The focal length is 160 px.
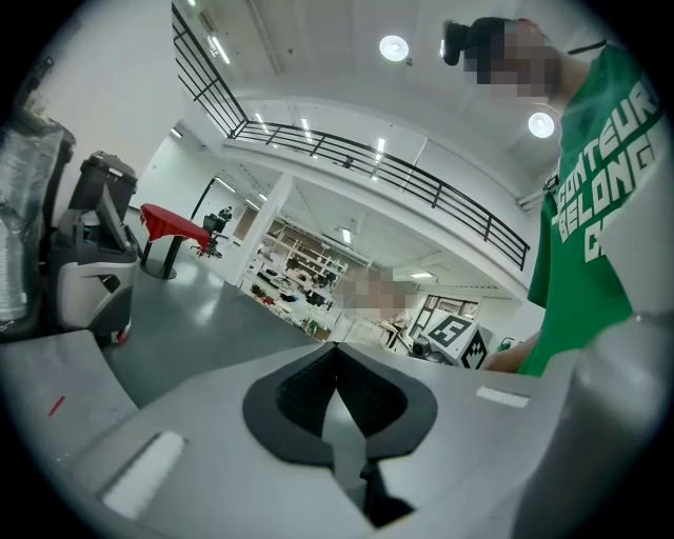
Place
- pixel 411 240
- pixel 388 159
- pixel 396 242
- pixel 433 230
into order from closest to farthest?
pixel 433 230, pixel 388 159, pixel 411 240, pixel 396 242

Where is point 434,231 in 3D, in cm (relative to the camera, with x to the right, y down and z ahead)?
(166.2, -66.5, 242.2)

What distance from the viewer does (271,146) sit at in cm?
273.4

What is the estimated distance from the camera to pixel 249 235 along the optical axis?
2698mm

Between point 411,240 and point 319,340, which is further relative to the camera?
point 411,240

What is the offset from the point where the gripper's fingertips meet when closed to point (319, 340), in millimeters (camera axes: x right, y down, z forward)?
(-298, 1174, 2529)

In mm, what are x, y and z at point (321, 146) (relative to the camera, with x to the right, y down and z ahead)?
(-314, -2670, 2941)

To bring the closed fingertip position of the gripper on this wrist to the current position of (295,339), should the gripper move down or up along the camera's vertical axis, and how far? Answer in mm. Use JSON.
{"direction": "down", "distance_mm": 984}

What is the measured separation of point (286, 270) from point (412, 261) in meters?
3.96

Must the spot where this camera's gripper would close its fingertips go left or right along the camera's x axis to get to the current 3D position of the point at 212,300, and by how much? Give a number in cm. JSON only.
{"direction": "left", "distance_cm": 173.6}

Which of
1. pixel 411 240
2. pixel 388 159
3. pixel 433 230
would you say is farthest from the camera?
pixel 411 240

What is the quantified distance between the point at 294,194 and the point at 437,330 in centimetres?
497.8

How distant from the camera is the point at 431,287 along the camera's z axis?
655.4cm

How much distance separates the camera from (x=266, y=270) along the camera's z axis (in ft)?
10.29

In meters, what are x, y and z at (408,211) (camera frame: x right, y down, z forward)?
(1.213, -1.003, 2.480)

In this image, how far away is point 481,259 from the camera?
2304mm

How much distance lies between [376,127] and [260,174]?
382.8 centimetres

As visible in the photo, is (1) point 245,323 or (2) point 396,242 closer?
(1) point 245,323

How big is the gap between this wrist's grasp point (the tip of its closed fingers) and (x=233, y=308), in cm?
249.3

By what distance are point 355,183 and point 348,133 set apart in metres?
3.88

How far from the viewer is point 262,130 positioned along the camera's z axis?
3151 mm

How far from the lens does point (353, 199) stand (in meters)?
2.58

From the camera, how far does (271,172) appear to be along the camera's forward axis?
9.849 ft

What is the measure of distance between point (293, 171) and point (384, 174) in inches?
70.85

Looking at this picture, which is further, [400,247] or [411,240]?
[400,247]

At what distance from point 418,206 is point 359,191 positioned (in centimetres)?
103.1

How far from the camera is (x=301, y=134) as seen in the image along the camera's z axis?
3.14m
